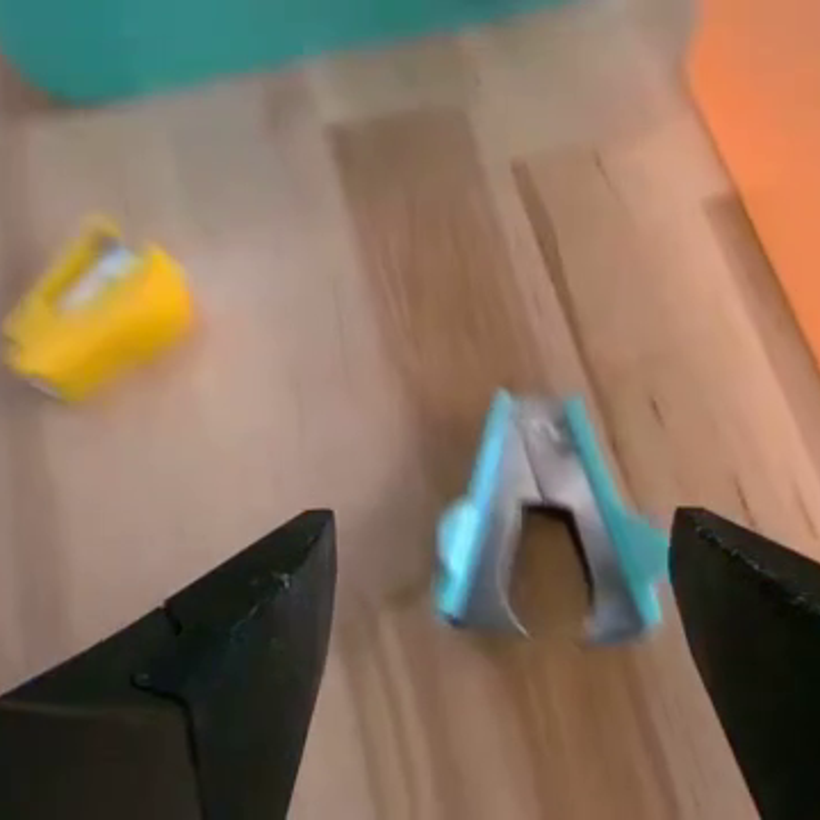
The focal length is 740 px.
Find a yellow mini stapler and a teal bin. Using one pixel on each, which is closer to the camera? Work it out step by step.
Yellow mini stapler: pixel (103, 310), depth ≈ 15.7 cm
Teal bin: pixel (99, 48), depth ≈ 17.9 cm
Depths: 15.7 < 17.9
Closer: yellow mini stapler
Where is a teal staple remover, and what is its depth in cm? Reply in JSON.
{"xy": [538, 463], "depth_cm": 15.8}
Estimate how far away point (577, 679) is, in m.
0.16
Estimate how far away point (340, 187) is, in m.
0.19
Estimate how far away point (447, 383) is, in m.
0.18
